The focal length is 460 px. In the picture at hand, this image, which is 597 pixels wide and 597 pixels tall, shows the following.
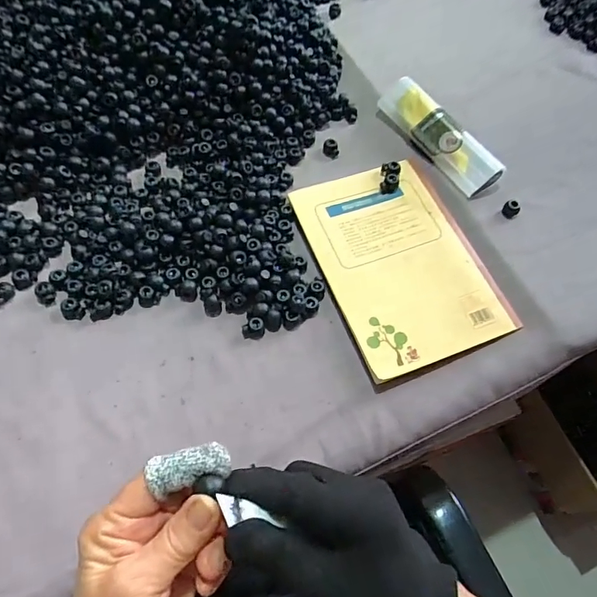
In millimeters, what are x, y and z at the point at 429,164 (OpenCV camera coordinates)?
(137, -140, 484)

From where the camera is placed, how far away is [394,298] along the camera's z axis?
0.47 metres

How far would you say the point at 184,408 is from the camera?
36.8 cm

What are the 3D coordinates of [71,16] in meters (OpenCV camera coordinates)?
(-0.227, -0.283, 0.463)

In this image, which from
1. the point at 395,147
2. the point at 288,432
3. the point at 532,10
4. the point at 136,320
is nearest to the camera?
the point at 288,432

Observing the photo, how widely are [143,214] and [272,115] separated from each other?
0.576 feet

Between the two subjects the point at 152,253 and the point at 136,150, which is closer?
the point at 152,253

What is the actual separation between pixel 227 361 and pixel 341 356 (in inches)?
3.83

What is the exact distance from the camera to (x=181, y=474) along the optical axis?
23.6 cm

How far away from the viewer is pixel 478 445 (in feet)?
3.13

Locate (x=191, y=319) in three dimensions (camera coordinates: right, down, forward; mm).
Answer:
(-94, 18, 403)

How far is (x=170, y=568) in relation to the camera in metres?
0.22

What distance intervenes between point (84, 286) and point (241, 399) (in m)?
0.17

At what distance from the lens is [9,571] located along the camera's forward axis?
310mm

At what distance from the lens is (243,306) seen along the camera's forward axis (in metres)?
0.41

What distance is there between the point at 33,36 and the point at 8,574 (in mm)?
473

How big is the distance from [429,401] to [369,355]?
6.2cm

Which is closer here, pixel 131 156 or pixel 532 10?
pixel 131 156

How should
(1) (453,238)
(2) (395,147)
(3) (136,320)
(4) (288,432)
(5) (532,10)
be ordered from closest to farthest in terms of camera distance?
(4) (288,432), (3) (136,320), (1) (453,238), (2) (395,147), (5) (532,10)

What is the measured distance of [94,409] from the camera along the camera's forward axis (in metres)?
0.36

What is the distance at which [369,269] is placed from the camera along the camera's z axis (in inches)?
19.32

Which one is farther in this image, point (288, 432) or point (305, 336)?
point (305, 336)

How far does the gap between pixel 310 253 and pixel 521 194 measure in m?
0.22
